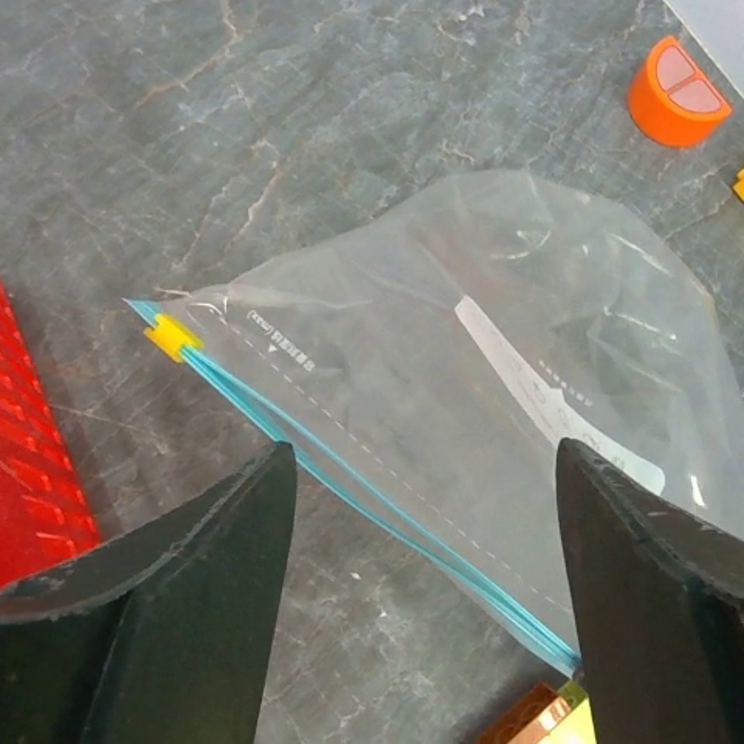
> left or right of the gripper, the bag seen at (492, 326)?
right
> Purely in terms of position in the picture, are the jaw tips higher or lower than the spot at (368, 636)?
Higher.
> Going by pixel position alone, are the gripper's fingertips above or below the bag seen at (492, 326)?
Below.
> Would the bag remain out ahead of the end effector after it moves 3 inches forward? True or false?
True.
